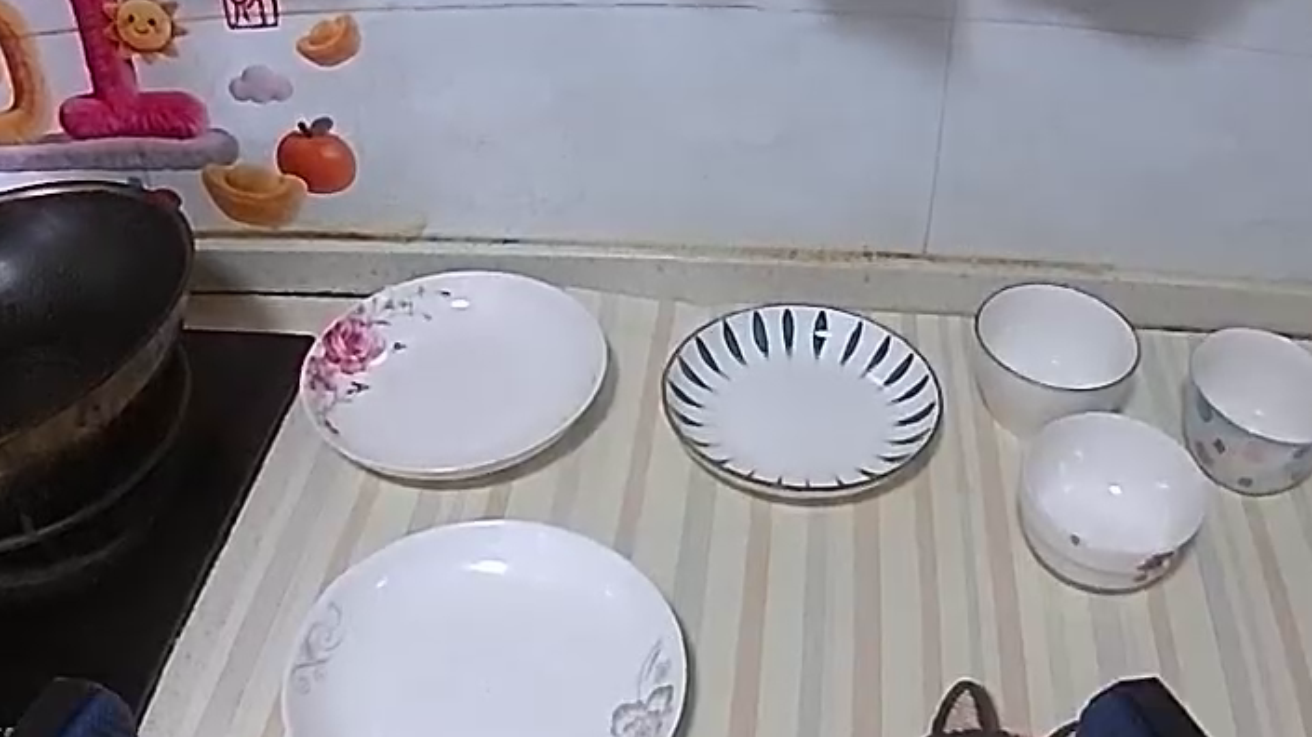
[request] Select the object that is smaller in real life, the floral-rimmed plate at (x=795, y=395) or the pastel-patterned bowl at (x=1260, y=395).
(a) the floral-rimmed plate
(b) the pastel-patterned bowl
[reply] b
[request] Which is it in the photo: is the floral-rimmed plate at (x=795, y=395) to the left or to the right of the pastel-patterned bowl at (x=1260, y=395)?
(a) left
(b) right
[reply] a
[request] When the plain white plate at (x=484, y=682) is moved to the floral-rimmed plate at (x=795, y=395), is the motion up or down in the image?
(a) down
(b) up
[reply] b
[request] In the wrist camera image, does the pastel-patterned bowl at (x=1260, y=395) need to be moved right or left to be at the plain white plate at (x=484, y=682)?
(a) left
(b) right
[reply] a
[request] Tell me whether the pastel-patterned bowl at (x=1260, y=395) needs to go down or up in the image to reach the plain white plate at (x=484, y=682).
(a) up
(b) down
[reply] b
